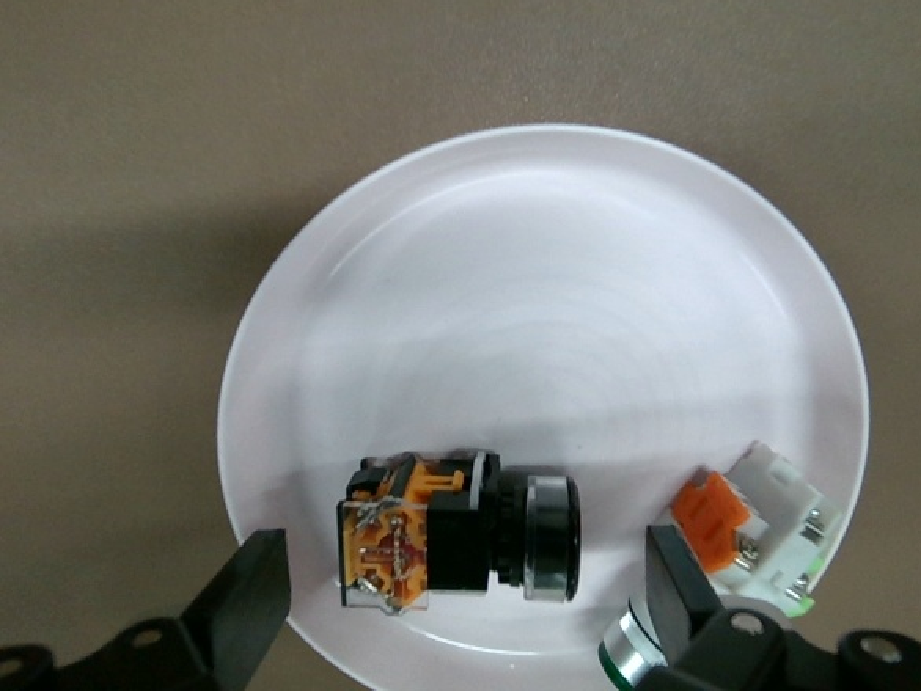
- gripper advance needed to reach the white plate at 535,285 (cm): 2.0
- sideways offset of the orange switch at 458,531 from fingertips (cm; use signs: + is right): -0.2
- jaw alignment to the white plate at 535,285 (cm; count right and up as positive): [1.9, 6.7]
